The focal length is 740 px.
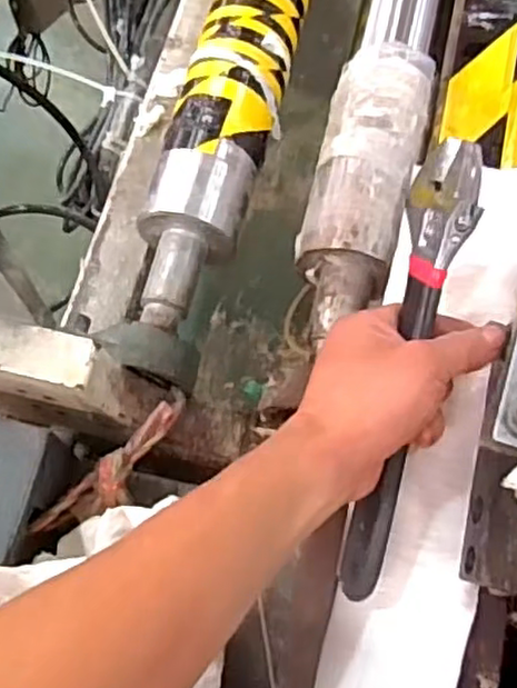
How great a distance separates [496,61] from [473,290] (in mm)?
190

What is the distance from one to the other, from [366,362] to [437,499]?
0.107m

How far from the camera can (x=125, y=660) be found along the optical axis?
27.3cm

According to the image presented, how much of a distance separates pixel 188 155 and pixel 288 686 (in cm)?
34.2

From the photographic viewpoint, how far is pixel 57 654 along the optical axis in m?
0.263

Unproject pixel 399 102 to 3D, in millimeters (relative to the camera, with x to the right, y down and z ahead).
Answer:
(99, -169, 520)

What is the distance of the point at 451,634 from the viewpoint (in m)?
0.388

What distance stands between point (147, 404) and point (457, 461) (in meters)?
0.191

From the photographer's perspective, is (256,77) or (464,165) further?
(256,77)

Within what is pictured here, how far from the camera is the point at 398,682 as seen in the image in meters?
0.380

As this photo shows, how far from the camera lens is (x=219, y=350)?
1426mm

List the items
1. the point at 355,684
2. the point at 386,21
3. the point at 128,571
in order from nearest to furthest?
the point at 128,571 → the point at 355,684 → the point at 386,21

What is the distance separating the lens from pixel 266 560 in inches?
12.42

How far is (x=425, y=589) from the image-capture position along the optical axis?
15.47 inches

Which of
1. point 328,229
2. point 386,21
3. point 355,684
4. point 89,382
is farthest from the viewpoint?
point 386,21

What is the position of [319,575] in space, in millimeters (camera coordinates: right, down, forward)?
(33, 124, 400)

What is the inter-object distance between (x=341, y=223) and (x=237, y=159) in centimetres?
8.9

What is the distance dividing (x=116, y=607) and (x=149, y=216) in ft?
0.961

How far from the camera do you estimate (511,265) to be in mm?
465

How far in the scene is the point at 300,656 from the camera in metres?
0.388

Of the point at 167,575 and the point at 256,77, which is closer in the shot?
the point at 167,575

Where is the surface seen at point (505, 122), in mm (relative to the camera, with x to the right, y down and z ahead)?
(167, -150, 505)

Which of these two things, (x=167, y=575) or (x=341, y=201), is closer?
(x=167, y=575)
